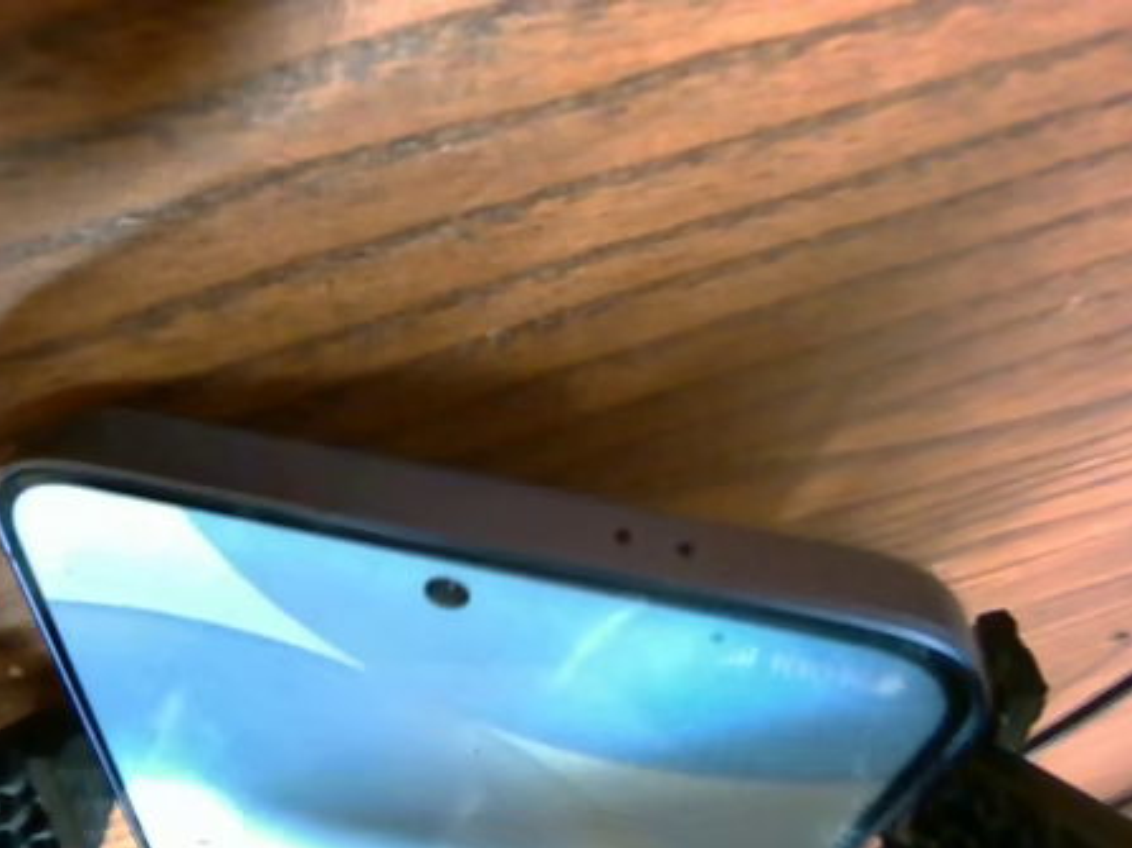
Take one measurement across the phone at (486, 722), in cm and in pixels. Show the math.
Actual size ≈ 8.4 cm
Endpoints: (47, 640), (908, 801)
Apparent size = √((908 − 47)² + (801 − 640)²) = 876 px
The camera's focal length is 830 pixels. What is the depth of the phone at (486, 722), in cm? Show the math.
Distance = focal length × actual size ÷ apparent size = 830 × 8.4 ÷ 876 = 8.0 cm
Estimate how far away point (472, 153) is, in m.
0.07
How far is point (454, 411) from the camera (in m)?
0.09
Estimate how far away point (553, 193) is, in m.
0.07
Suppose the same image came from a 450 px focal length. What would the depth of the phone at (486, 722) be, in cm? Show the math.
Distance = focal length × actual size ÷ apparent size = 450 × 8.4 ÷ 876 = 4.3 cm
